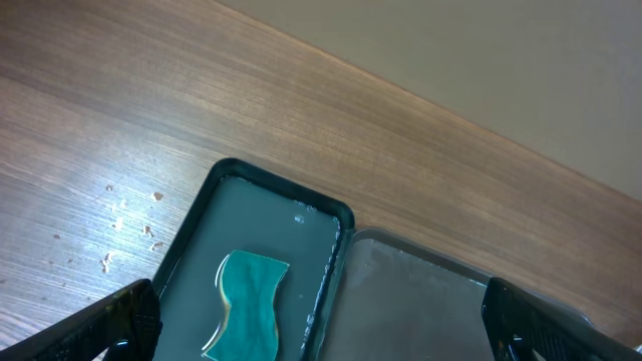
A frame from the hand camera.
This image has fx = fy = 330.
Estimate the distance from the fingertips to the green sponge at pixel (251,274).
=> 0.288 m
